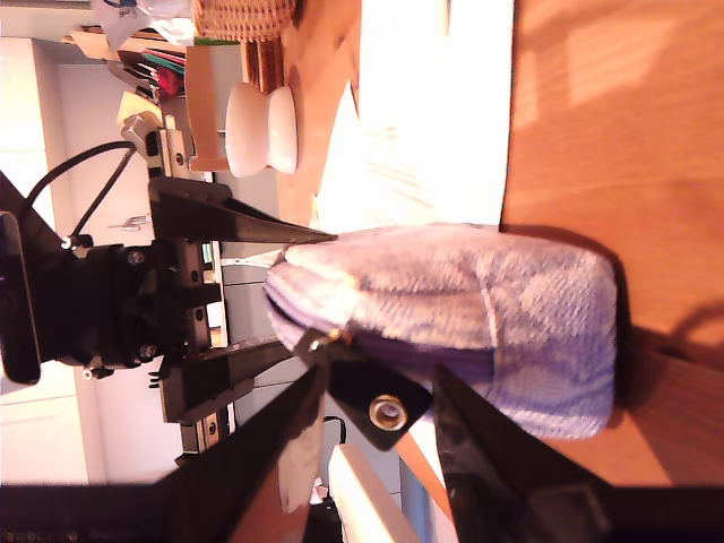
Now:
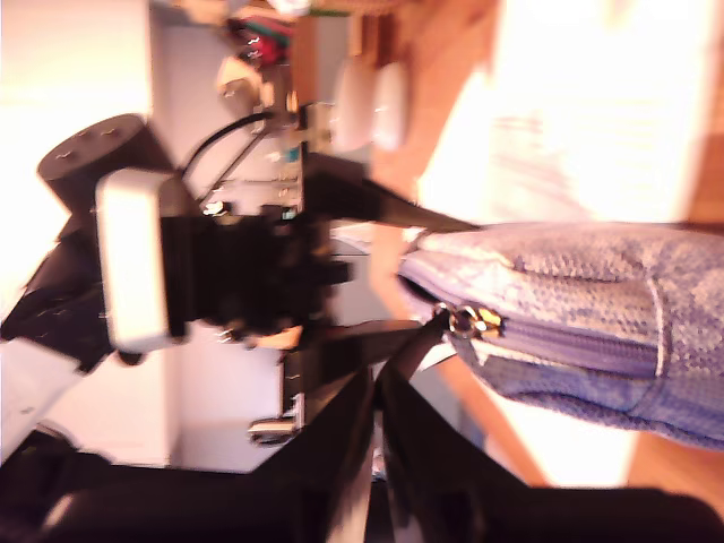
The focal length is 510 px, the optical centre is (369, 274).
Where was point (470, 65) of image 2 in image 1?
[342, 83]
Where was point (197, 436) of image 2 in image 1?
hidden
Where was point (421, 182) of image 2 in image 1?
[317, 201]
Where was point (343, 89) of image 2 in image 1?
[230, 116]
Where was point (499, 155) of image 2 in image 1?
[372, 166]
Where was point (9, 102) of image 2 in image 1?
out of view
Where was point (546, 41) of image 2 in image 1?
[394, 56]
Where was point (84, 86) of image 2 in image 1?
out of view
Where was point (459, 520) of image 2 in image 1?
on the gripper
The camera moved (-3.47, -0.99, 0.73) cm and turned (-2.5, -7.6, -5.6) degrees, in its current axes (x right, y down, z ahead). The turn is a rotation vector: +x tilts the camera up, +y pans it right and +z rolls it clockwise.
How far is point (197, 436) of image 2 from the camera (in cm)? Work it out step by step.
Same point in image 1: hidden, so can't triangulate
Estimated depth: about 272.5 cm
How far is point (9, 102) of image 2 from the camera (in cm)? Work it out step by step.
Same point in image 1: out of view, so can't triangulate
Estimated depth: about 247.8 cm
